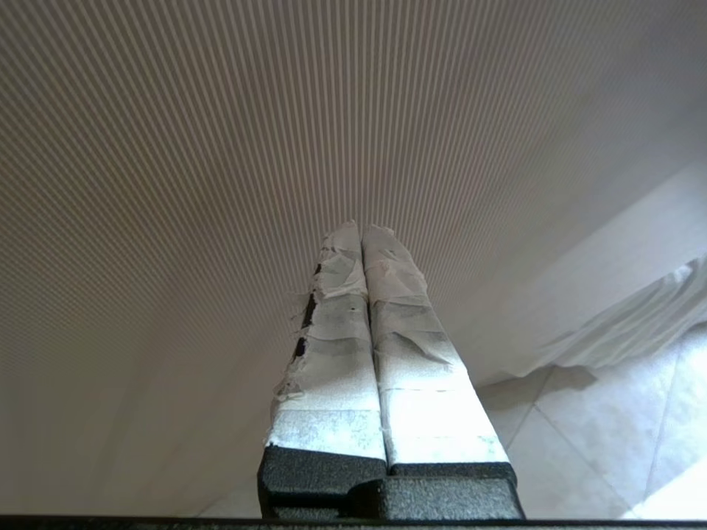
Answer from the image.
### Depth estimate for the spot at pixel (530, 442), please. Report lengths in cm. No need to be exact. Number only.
111

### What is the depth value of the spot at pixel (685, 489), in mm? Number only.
1256

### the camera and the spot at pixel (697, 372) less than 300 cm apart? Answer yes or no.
Yes

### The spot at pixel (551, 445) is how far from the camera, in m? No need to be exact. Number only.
1.14

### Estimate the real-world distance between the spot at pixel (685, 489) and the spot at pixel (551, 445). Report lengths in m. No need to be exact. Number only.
0.42

